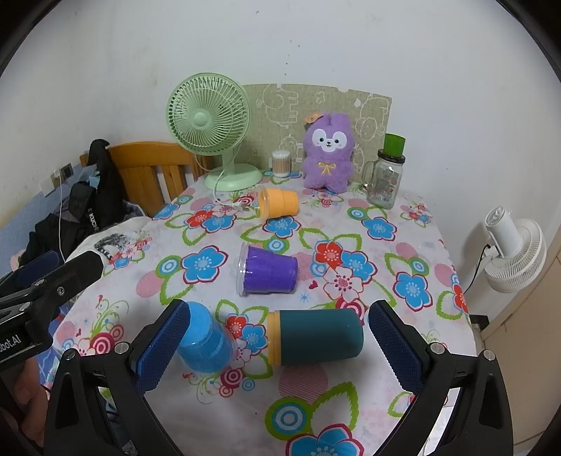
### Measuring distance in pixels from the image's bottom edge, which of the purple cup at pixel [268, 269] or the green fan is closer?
The purple cup.

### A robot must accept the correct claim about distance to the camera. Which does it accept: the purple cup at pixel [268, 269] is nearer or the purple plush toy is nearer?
The purple cup is nearer.

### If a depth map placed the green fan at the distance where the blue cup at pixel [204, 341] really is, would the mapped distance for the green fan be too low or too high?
Too low.

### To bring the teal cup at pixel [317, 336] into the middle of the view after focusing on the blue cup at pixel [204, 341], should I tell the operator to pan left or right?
Right.

